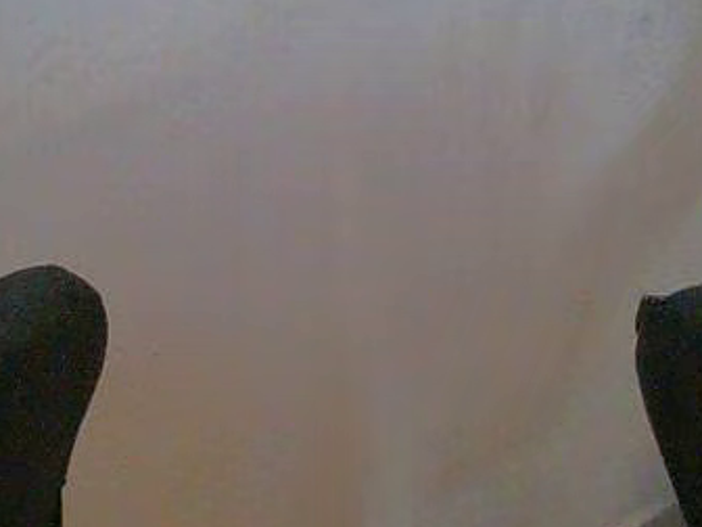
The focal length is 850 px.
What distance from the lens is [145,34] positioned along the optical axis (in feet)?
0.709

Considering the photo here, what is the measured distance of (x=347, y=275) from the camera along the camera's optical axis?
0.327 meters

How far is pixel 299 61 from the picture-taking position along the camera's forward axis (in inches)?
9.82

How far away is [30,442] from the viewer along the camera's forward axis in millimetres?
79

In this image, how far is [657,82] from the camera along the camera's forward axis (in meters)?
0.358

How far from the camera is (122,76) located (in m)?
0.220

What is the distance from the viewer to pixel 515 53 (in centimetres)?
30.2

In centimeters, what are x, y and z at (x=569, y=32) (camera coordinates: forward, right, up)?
(31.0, 7.7, 8.2)

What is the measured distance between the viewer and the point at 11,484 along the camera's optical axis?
0.243 ft

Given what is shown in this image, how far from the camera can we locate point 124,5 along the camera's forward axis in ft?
0.682
